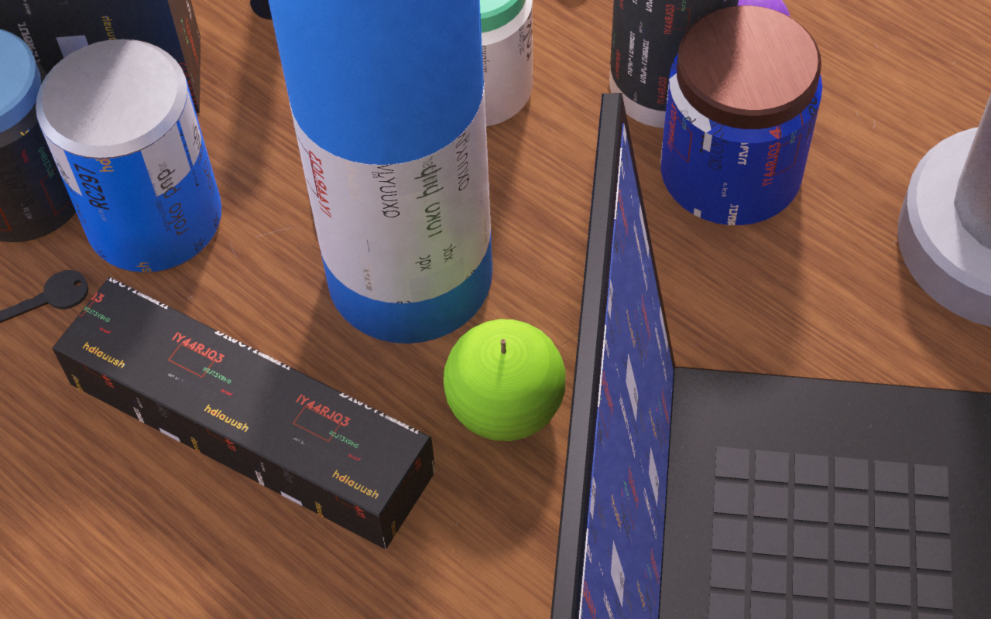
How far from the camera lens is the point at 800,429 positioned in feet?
2.631

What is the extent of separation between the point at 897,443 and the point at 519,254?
8.67 inches

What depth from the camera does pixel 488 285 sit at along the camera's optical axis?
85.6 cm

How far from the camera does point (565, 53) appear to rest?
0.946 meters

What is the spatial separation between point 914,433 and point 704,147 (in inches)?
6.93

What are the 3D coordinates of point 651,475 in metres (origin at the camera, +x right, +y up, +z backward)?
(0.069, -0.074, -0.724)

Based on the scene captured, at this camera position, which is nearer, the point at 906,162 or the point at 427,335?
the point at 427,335

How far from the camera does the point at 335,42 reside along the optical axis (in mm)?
649

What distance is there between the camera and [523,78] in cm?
89.8

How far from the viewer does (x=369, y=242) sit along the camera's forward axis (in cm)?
76.9

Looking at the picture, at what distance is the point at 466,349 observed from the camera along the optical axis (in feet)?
2.577

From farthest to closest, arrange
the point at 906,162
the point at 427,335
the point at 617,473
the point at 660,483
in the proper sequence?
the point at 906,162, the point at 427,335, the point at 660,483, the point at 617,473

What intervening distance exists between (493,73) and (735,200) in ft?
0.477

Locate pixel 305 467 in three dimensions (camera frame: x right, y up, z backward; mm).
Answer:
(-89, -74, -767)

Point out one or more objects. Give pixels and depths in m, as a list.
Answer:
- jar (740,114): 0.798 m
- key (53,295): 0.864 m

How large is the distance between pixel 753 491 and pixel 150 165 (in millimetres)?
332

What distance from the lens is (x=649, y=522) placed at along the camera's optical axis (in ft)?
2.354

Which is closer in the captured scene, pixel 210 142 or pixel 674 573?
pixel 674 573
